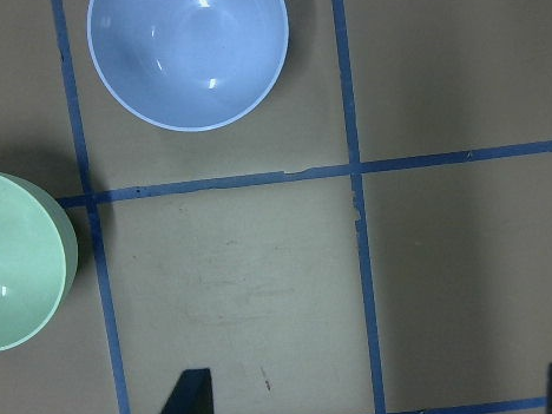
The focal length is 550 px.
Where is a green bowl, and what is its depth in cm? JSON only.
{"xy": [14, 236], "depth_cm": 49.2}
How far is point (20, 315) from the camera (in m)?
0.468
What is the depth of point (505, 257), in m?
0.497
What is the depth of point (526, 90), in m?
0.478
